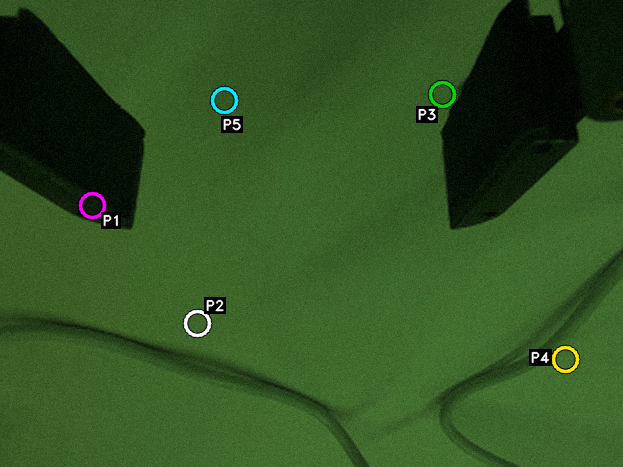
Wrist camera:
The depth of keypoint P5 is 158 millimetres.
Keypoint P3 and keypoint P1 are 130 millimetres apart.
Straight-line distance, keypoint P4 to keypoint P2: 214 millimetres.
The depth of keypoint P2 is 217 millimetres.
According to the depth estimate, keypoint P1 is 82 millimetres from the camera.
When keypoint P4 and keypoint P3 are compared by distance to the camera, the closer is keypoint P3.
